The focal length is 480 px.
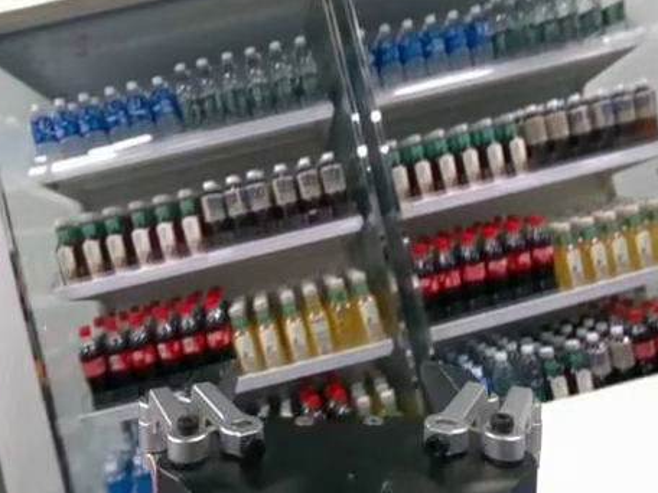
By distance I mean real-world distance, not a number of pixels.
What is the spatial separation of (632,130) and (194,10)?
4.418 ft

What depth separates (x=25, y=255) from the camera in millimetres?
1190

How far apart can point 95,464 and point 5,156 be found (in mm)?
875

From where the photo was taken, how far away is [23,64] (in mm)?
1306

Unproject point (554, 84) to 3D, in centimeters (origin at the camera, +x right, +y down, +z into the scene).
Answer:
(78.0, -56.1, 170.6)

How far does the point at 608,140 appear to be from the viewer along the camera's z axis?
1501 mm

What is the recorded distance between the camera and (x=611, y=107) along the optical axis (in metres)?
1.477

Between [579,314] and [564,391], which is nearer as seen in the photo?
[564,391]

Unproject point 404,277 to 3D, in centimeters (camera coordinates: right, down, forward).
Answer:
(19.9, 8.3, 128.4)

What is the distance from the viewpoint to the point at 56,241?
134.7 centimetres

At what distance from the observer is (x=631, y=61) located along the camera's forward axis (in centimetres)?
156.6

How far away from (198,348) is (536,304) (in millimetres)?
964

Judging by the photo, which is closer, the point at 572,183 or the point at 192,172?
the point at 192,172

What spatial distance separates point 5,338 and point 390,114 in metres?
1.722

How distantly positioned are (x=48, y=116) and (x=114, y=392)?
2.615ft

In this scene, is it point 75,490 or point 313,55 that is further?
point 313,55

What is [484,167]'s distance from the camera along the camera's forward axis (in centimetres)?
145.1

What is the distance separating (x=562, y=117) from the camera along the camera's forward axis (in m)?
1.460

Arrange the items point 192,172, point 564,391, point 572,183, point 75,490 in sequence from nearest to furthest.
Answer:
point 75,490, point 564,391, point 192,172, point 572,183

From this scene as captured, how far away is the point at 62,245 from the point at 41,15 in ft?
1.968

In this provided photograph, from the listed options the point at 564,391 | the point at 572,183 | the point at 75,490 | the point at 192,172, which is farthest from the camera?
the point at 572,183

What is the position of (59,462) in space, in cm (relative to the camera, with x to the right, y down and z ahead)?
(-68.0, 54.4, 114.0)

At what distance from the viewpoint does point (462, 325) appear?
1.363 meters
